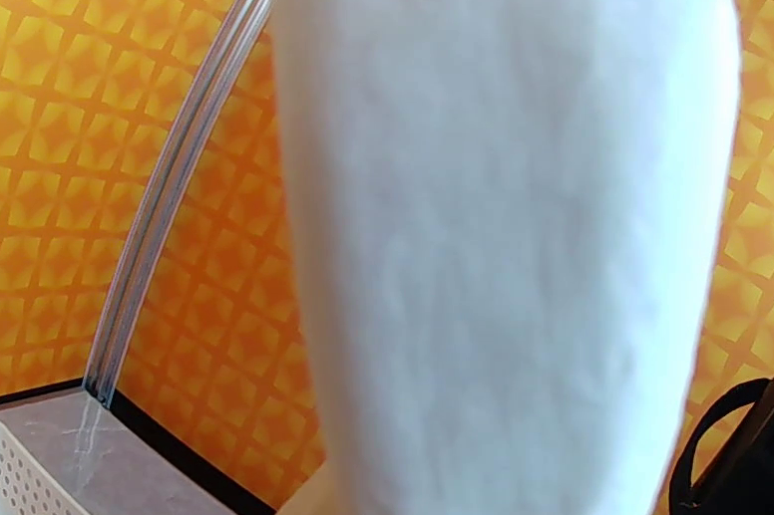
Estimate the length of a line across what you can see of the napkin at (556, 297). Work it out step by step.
Physical size ≈ 3.1 cm
Endpoints: (299, 294), (706, 300)
Apparent size = √((706 − 299)² + (300 − 294)²) = 407 px
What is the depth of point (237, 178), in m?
0.770
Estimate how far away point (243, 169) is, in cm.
76.6
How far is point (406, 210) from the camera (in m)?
0.044
